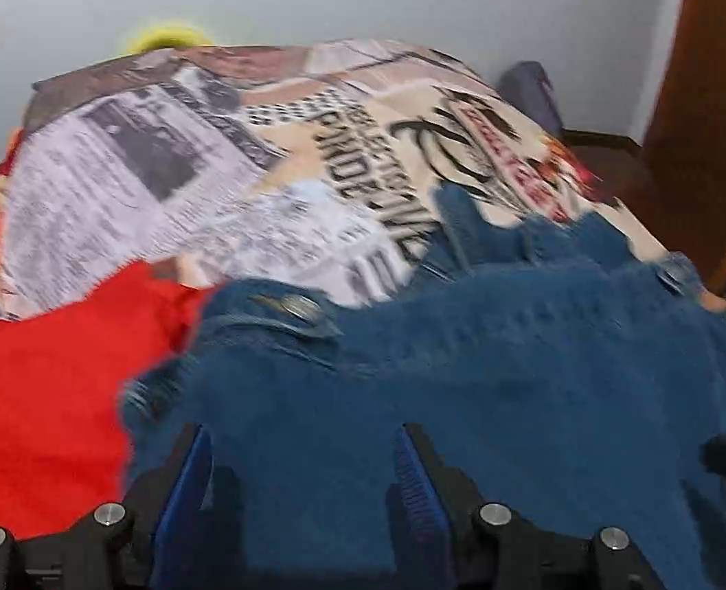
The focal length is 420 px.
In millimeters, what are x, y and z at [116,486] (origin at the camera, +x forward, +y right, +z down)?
(165, -118, 93)

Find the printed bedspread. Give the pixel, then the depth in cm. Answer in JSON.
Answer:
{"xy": [192, 172], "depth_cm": 40.4}

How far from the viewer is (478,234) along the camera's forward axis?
0.24 metres

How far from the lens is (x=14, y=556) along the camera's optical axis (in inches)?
1.81

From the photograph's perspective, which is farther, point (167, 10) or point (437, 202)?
point (167, 10)

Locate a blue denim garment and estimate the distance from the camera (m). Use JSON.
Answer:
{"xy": [473, 406], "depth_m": 0.199}

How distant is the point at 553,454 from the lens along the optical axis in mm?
191

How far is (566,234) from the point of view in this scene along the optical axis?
0.30m

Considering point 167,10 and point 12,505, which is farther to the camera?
point 167,10

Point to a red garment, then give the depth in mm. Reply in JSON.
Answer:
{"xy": [20, 406], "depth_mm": 180}

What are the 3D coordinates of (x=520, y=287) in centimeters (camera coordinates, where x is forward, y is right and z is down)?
(22.8, 9.0, -0.5)

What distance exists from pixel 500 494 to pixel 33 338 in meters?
0.29

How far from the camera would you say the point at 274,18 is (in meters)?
1.07

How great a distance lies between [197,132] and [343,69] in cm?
23.0

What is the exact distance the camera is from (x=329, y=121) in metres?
0.46

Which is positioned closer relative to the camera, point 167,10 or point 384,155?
point 384,155

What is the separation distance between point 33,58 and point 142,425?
138.8cm

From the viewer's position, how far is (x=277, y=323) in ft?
0.62

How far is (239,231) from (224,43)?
1083 millimetres

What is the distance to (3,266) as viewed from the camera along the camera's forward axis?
0.31 meters
